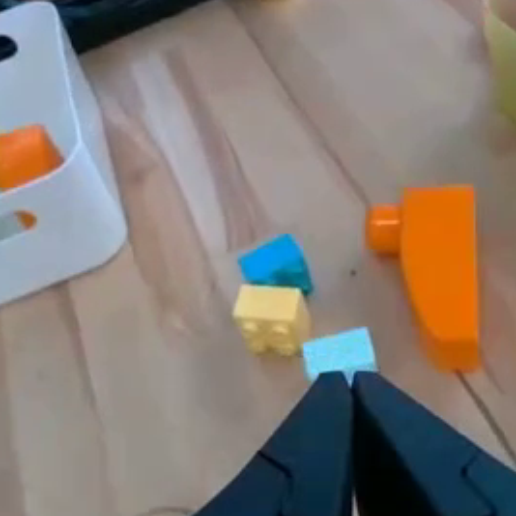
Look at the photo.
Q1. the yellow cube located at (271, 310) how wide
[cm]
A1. 4

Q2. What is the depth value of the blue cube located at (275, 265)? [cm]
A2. 33

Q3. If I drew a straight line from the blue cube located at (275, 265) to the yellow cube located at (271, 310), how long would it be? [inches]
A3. 1

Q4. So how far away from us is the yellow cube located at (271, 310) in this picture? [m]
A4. 0.31

